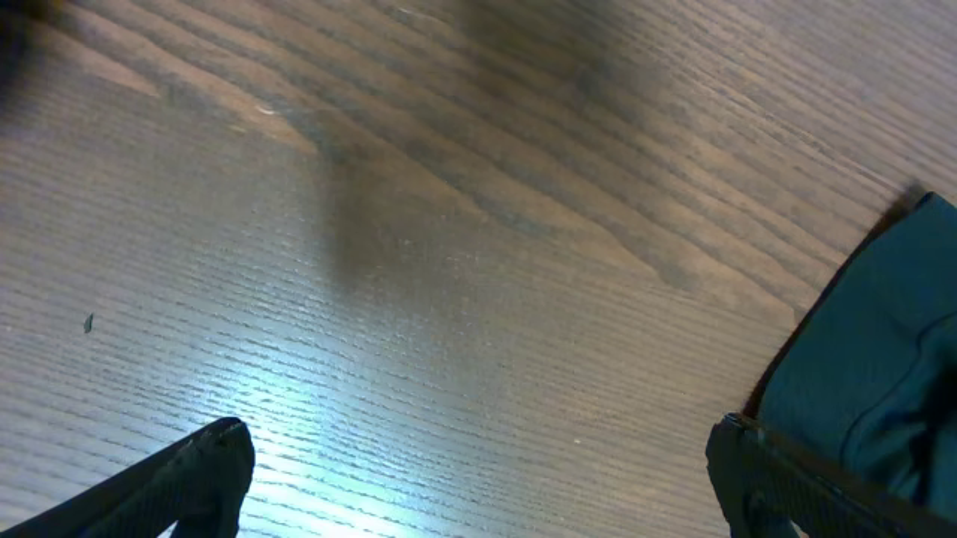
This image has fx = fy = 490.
Ignoring left-right and up-down, how far ahead of the fingers along the gripper's axis is the fabric @ (859, 401)?
12.4 centimetres.
Lateral offset, tool tip to the fabric @ (859, 401)?
19.7 centimetres to the right.
